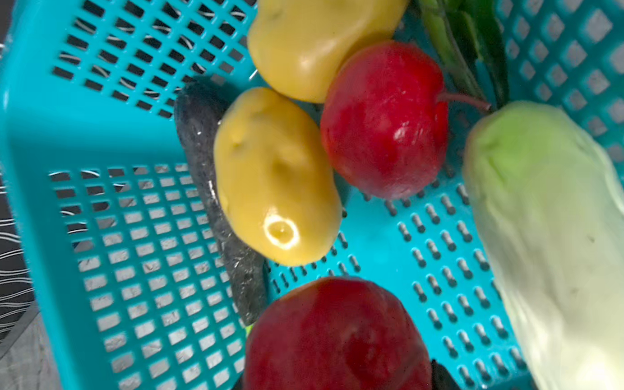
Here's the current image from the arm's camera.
Prompt: camera to the surface at (34, 192) longer than camera to the surface at (320, 186)?
Response: Yes

Prompt: 100 millimetres: is the surface at (101, 117) farther than that from the camera?
Response: Yes

Prompt: The surface at (588, 95) — depth? A rough figure will do. Write numbers in words.
Response: Ninety millimetres

Prompt: What is the distance between the surface at (320, 186) and the surface at (34, 192), measured point to point? A rough figure will do. Write numbers in words.
Response: One hundred fifty-five millimetres

Prompt: what is distance of the surface at (358, 118) to the camera
A rough figure will do. Write numbers in words.
Response: One hundred seventeen millimetres

Prompt: Does the surface at (251, 177) lie beyond 100 millimetres of the camera?
Response: Yes

Prompt: How far into the scene is the surface at (150, 294), counting from the camera? A rough figure will do. Write numbers in words.
Response: One hundred eighty-four millimetres

